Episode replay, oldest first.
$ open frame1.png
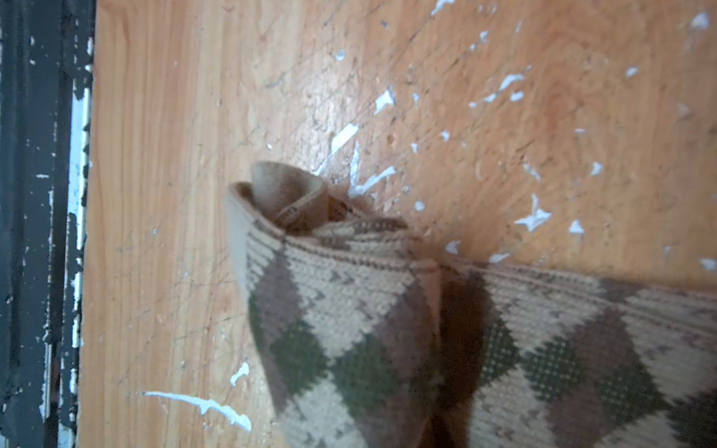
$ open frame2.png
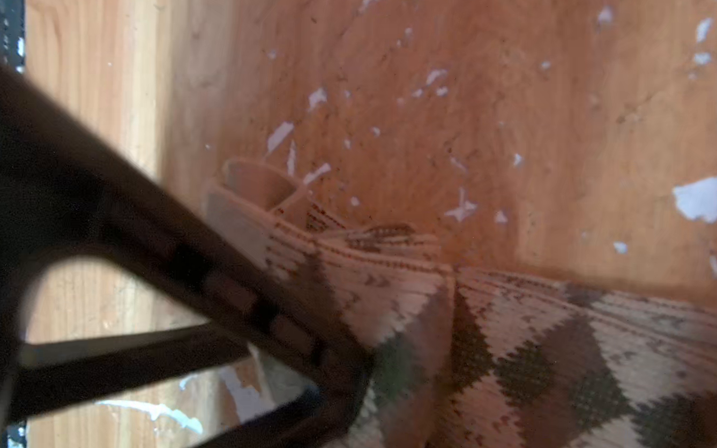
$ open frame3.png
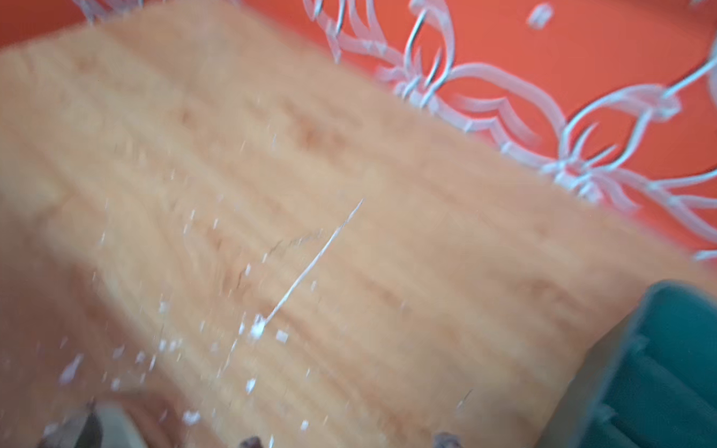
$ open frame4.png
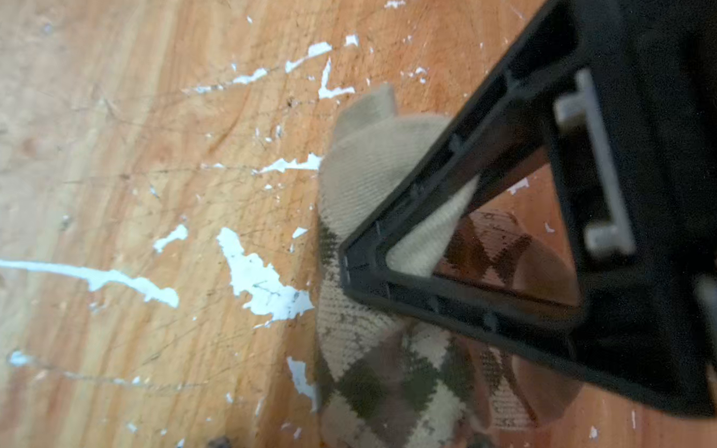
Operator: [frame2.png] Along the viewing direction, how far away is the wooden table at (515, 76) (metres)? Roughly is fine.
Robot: I'd estimate 0.10 m.
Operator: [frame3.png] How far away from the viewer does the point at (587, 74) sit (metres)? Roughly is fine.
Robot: I'd estimate 0.41 m.
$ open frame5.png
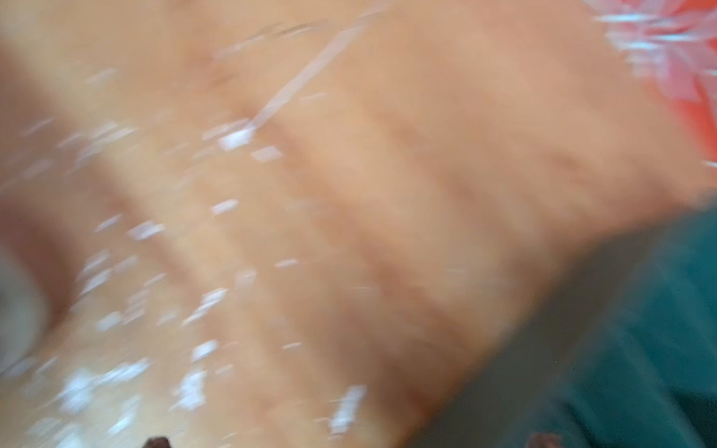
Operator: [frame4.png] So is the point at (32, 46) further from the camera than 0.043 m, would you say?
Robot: yes
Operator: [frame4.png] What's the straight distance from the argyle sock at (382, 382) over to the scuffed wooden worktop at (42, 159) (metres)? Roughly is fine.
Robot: Looks like 0.11 m.
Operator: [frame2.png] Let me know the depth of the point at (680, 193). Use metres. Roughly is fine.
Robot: 0.09 m or so.
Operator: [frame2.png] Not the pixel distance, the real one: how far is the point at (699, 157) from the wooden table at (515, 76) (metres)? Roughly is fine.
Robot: Just about 0.05 m.
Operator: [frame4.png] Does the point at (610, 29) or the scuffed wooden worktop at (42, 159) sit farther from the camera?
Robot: My answer is the scuffed wooden worktop at (42, 159).
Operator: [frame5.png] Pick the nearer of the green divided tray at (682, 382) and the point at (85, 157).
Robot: The point at (85, 157) is the nearer one.
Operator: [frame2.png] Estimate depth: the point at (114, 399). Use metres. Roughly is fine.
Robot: The point at (114, 399) sits about 0.13 m away.
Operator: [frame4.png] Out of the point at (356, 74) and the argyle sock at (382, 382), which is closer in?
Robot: The argyle sock at (382, 382) is the nearer one.
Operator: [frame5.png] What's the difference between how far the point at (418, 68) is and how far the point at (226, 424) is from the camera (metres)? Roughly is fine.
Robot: 0.10 m behind.
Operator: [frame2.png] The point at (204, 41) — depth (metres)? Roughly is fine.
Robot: That's 0.12 m.
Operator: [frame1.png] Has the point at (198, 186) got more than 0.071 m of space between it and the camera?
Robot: yes
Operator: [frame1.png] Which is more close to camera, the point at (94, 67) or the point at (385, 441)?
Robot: The point at (385, 441), I think.
